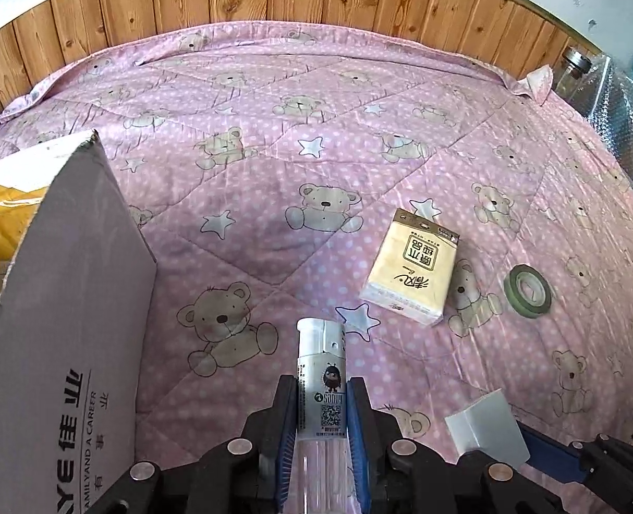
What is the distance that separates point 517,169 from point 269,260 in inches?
13.21

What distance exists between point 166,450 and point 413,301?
17.7cm

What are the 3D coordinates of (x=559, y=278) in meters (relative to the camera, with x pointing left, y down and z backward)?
(-0.240, 0.012, -0.250)

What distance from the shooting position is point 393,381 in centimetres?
18.5

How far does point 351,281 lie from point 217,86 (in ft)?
1.110

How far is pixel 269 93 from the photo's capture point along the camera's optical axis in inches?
14.66

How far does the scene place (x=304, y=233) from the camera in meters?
0.244

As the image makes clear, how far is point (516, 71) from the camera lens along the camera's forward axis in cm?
53.6

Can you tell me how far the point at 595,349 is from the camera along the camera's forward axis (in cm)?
21.0

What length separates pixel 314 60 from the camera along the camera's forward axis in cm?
45.1

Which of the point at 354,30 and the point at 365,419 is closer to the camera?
the point at 365,419

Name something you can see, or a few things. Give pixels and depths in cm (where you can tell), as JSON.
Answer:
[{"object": "grey cardboard box", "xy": [59, 341], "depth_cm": 9.4}, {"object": "clear white-capped spray bottle", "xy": [320, 418]}]

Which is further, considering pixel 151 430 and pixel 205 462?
pixel 151 430

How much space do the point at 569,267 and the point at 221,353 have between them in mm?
340

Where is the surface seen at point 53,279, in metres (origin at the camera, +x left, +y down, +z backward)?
(0.103, 0.004, -0.094)

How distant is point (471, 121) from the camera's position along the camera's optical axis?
39.7 centimetres

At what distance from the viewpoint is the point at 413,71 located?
1.564 feet

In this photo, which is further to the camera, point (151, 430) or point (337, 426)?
point (151, 430)
